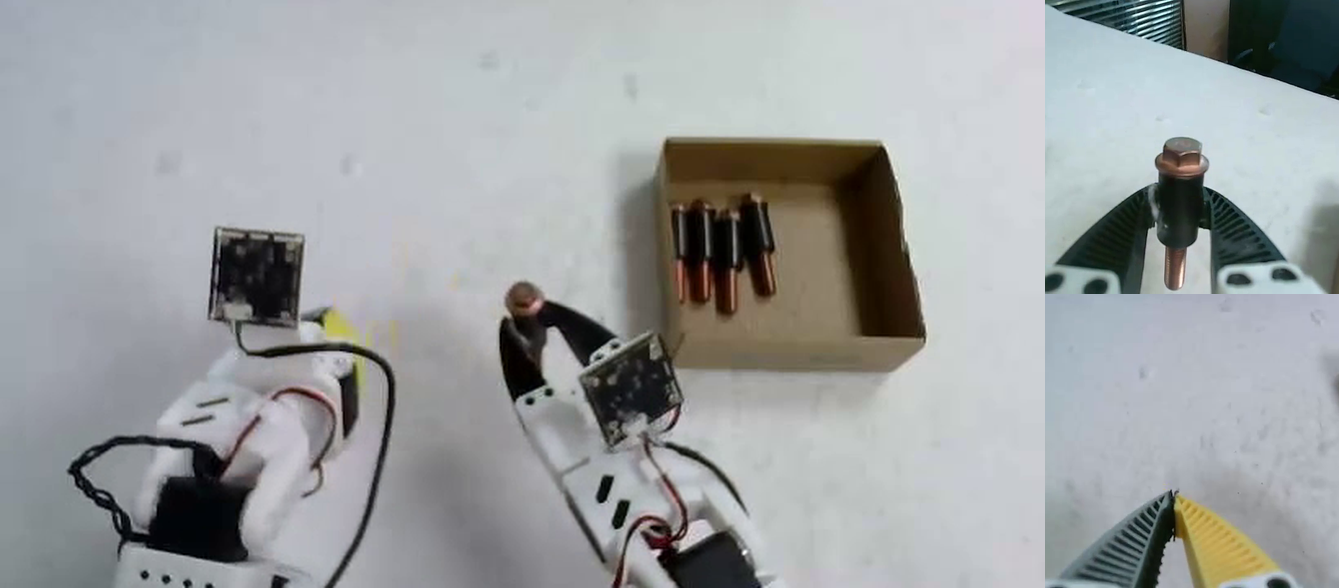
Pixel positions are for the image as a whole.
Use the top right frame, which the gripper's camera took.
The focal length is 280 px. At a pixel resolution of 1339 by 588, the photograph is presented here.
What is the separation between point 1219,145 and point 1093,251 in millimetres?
242

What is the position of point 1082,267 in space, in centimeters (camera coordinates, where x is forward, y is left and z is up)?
(8.0, 3.2, -3.5)

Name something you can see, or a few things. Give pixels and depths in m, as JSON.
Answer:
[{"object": "copper-coloured bolt", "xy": [1181, 156], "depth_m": 0.106}, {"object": "smooth black cylindrical sleeve", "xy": [1180, 204], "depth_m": 0.115}]

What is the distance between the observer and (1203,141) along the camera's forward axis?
0.321 m

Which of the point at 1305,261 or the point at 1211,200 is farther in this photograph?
the point at 1305,261

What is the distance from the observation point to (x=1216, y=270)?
81 millimetres

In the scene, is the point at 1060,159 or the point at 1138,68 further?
the point at 1138,68

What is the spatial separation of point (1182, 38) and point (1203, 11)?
167 mm

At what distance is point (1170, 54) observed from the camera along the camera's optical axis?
50.9 centimetres

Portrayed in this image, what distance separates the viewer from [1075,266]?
0.081 meters

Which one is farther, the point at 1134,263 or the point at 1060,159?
the point at 1060,159

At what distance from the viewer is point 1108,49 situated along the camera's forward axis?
50.4 centimetres

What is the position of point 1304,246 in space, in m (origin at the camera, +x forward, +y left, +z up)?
(0.229, -0.092, -0.081)

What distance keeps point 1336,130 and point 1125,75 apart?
31.2 centimetres

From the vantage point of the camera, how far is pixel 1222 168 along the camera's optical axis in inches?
11.38

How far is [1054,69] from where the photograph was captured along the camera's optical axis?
0.427m

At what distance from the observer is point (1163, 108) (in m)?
0.367

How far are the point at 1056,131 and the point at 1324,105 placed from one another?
36.4 cm
